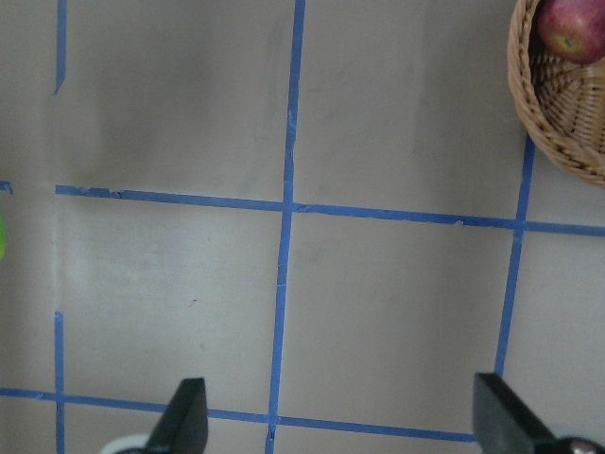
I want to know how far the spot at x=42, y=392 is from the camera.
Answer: About 50.1 cm
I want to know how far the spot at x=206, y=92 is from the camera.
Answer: About 44.5 cm
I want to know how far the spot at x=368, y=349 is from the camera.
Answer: About 47.0 cm
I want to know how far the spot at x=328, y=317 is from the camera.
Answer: About 46.8 cm
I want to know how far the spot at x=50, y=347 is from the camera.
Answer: About 49.3 cm
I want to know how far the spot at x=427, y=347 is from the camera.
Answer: About 46.6 cm
